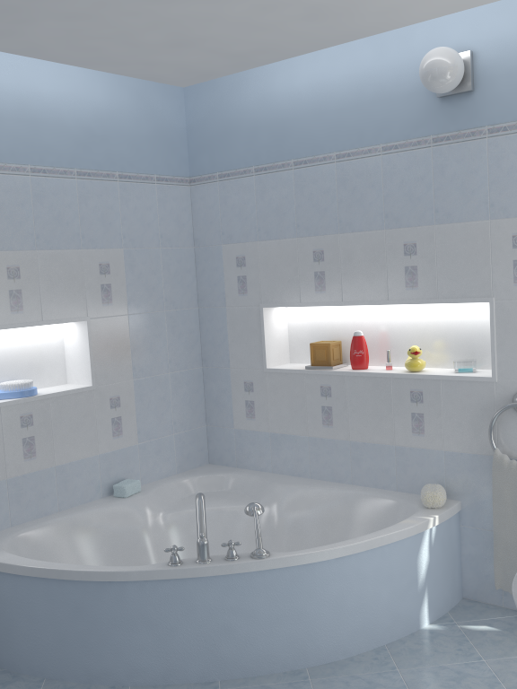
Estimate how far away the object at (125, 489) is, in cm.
395.9
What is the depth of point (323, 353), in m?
3.955
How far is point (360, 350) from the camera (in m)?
3.848
